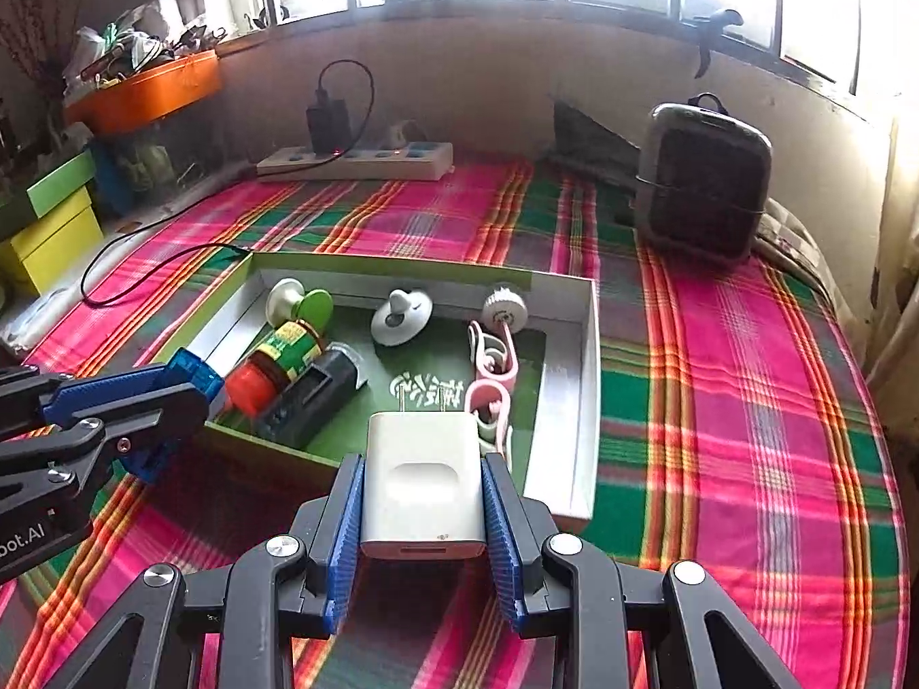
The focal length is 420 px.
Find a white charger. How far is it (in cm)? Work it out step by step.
Location: (421, 483)
Opposite edges: (365, 486), (480, 484)
Size in pixels = √((480 - 365)² + (486 - 484)²) = 115 px
True size ≈ 3.0 cm
Depth = focal length · true size / size in pixels = 420 · 3.0 / 115 = 11.0 cm
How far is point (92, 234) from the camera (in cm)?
45.5
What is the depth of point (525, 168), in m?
0.458
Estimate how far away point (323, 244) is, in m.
0.354
